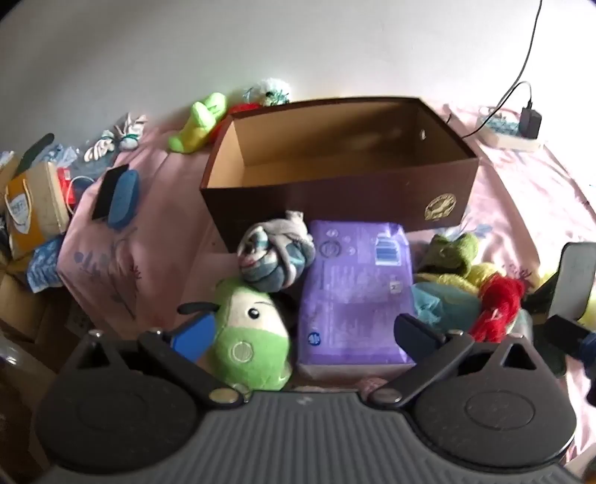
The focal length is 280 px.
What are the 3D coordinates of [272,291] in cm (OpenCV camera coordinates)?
(-3.1, 4.0, 24.7)

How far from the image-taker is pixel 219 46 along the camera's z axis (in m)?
0.519

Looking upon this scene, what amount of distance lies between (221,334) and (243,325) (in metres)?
0.019

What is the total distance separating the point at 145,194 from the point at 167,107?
33.6 cm

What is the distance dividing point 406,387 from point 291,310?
0.673 ft

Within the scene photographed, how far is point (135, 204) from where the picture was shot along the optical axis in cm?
46.9

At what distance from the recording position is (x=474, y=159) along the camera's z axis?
259 mm

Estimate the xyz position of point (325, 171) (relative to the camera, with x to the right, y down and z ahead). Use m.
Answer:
(0.031, -0.124, 0.445)

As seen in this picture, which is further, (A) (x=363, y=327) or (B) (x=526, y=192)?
(B) (x=526, y=192)

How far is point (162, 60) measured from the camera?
1.730ft

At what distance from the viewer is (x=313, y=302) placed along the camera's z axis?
9.21 inches

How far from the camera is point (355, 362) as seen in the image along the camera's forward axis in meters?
0.195

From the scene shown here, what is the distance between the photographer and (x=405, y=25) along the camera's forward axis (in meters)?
0.466

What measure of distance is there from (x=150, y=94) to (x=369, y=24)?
0.599 m

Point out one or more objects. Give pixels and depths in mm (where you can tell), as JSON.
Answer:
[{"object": "empty brown box", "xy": [335, 168]}, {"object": "purple pack", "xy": [354, 294], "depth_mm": 237}]

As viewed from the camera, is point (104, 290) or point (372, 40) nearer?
point (104, 290)

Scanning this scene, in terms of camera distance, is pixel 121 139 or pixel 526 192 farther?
pixel 121 139

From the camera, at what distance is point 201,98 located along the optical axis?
0.624 m
